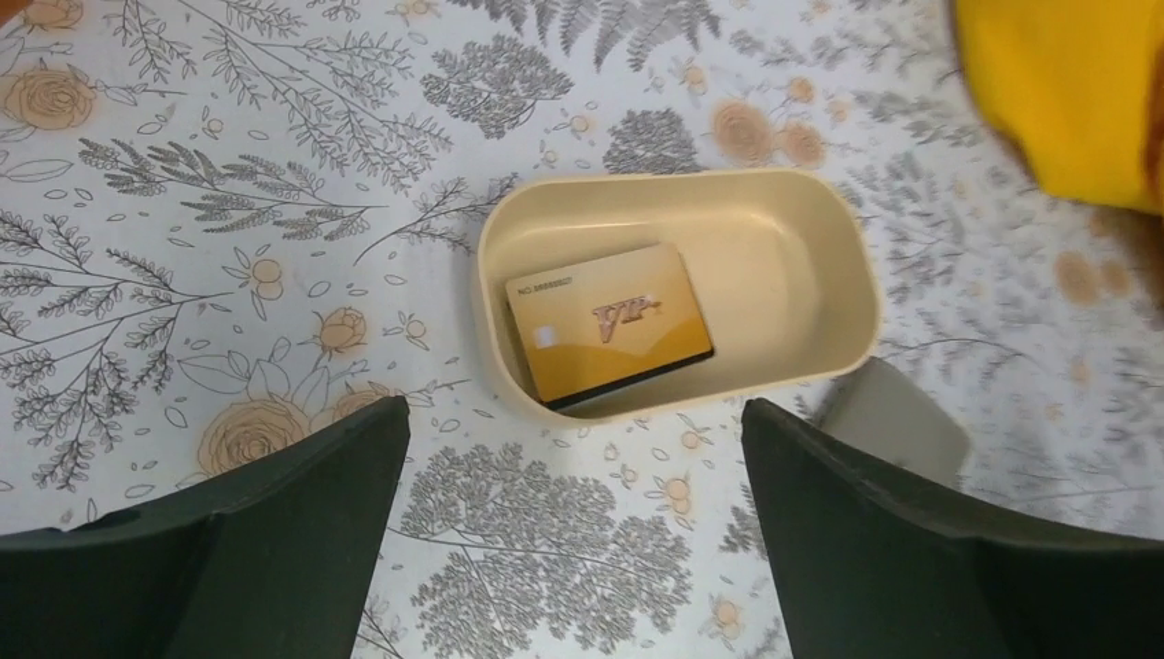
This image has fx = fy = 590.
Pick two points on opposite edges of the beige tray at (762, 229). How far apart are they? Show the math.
True span ~ 10.6 cm
Edges: (655, 176), (692, 402)
Span in pixels = sqrt((692 - 655)**2 + (402 - 176)**2) = 229 px
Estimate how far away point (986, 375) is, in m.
0.351
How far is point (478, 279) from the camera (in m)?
0.225
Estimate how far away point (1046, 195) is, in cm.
40.4
